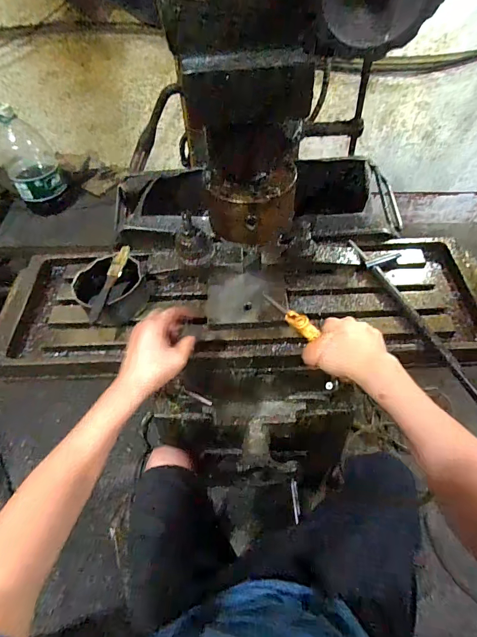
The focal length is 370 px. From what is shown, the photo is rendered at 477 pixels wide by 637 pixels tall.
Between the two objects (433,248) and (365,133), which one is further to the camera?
(365,133)

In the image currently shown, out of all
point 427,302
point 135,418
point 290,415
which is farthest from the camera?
point 135,418

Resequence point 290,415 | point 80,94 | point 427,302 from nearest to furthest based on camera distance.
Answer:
1. point 427,302
2. point 290,415
3. point 80,94

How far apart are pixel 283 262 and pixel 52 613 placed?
3.990ft

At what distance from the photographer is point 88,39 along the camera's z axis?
54.72 inches

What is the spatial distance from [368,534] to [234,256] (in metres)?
0.489

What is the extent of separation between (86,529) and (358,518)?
0.966 metres

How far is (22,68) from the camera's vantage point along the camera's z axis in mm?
1450

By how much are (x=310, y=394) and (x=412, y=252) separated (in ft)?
1.065

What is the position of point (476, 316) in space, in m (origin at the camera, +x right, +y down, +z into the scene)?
(0.393, -0.003, 0.615)

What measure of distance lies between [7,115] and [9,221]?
0.432 meters

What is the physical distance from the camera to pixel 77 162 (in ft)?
5.039

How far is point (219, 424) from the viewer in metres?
0.699

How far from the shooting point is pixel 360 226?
69.3cm

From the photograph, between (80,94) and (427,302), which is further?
(80,94)

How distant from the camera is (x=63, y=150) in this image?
68.25 inches

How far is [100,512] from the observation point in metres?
1.208

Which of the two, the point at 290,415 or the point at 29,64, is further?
the point at 29,64

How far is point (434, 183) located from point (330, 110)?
0.684 m

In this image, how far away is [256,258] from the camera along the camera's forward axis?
2.064 ft

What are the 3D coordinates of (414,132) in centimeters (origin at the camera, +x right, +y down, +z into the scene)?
(77.2, -81.1, 163.1)

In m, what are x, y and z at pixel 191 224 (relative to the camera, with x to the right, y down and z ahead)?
(-0.073, -0.146, 0.579)

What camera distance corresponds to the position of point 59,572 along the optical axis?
44.34 inches
